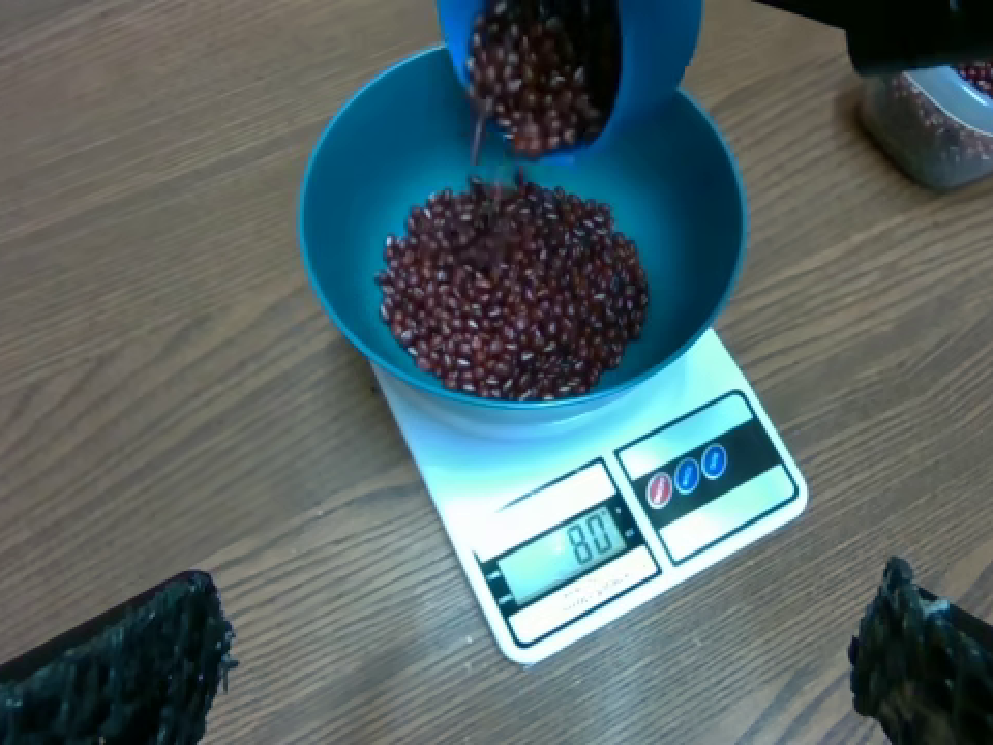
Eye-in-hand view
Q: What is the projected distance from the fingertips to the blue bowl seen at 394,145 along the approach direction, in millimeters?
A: 232 millimeters
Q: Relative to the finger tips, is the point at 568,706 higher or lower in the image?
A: lower
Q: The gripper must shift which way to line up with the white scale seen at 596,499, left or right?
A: right
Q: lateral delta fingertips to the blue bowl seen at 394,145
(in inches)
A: left: 2.7 inches
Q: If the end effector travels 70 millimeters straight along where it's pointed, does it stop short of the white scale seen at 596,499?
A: yep
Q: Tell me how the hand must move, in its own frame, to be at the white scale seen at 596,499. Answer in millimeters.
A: right: 19 millimeters, down: 104 millimeters, forward: 166 millimeters
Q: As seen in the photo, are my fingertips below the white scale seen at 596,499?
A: yep
